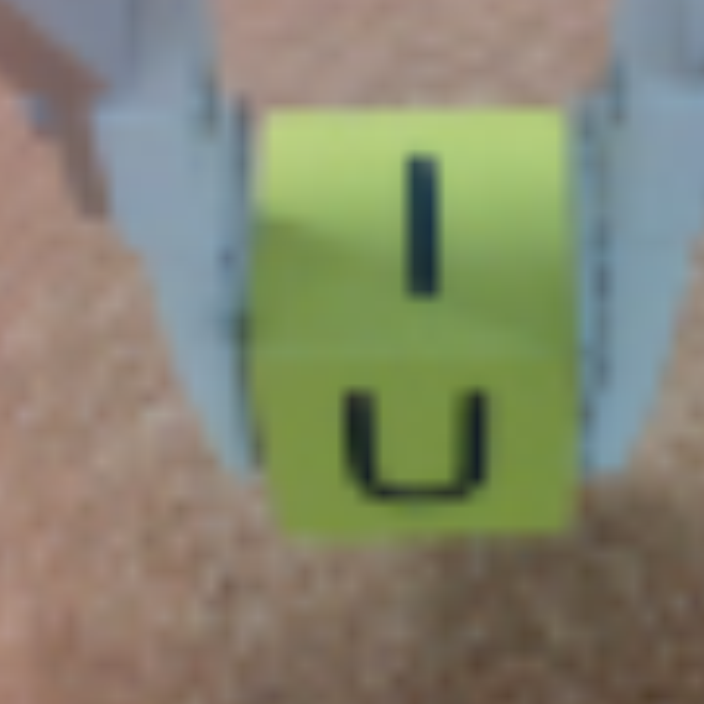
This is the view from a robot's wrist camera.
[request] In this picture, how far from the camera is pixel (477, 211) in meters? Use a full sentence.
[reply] The camera is separated from pixel (477, 211) by 0.173 metres.
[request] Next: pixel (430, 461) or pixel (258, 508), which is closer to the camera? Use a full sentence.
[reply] Pixel (430, 461) and pixel (258, 508) differ in depth, and the closer of them is pixel (430, 461).
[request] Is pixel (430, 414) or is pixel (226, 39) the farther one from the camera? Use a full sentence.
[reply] Depth comparison of pixel (430, 414) and pixel (226, 39): the farther is pixel (226, 39).
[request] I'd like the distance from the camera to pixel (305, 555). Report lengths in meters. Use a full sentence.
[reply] In this image, the depth of pixel (305, 555) is roughly 0.233 metres.
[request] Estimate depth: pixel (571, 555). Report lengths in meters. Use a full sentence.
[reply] Pixel (571, 555) lies at roughly 0.228 metres from the camera.
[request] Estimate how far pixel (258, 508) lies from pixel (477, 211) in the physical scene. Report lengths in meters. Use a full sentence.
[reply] Measured in 3D, the distance from pixel (477, 211) to pixel (258, 508) is 0.080 metres.
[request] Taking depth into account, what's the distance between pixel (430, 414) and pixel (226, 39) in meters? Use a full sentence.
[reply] Pixel (430, 414) and pixel (226, 39) are 0.141 metres apart.
